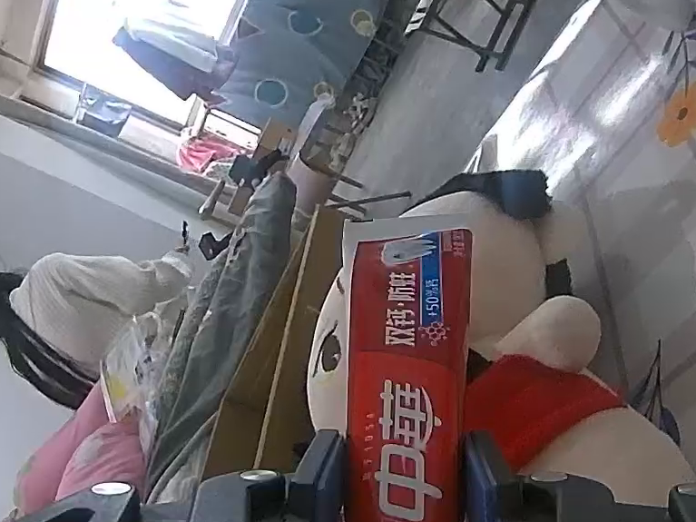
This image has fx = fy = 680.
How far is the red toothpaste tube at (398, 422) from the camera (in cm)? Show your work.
Real span ≈ 2.1 cm
Edge pixels: (347, 422), (463, 424)
Apparent span = √((463 − 347)² + (424 − 422)²) = 116 px
Depth = focal length × real span / apparent span = 680 × 2.1 / 116 = 12.3 cm
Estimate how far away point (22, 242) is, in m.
3.231
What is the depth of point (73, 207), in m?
3.123
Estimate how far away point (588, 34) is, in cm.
42.5
